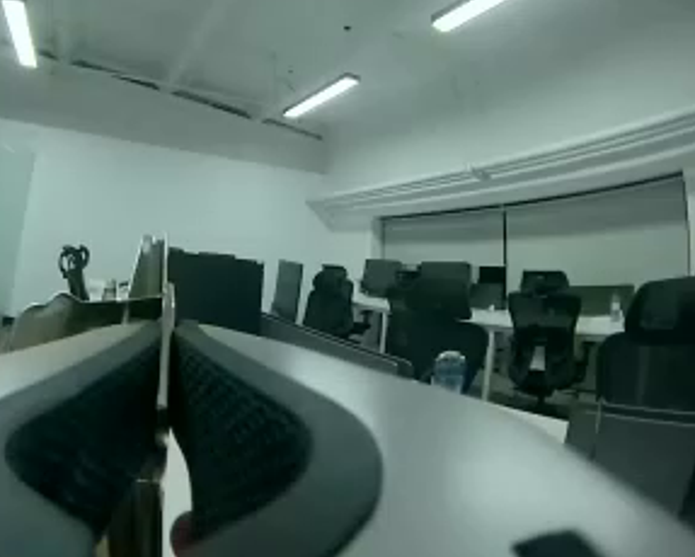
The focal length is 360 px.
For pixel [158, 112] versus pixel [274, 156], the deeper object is pixel [274, 156].
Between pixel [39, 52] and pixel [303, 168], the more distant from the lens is pixel [303, 168].
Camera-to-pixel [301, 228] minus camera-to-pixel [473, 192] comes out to 137 cm.
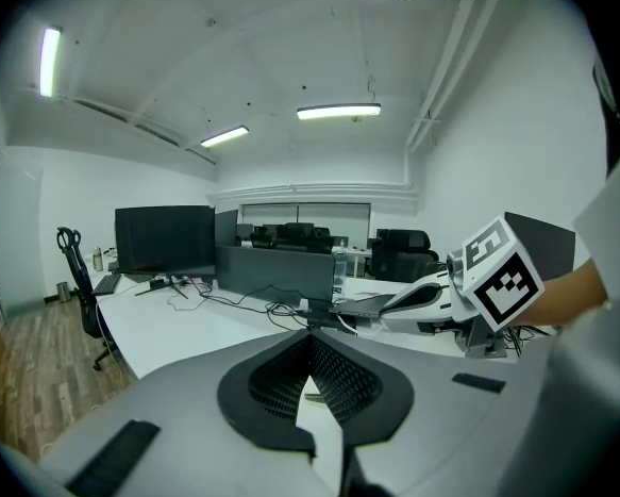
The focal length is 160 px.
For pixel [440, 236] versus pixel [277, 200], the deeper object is pixel [277, 200].
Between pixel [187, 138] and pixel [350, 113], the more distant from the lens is pixel [187, 138].
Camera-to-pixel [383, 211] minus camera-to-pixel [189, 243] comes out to 252 cm.
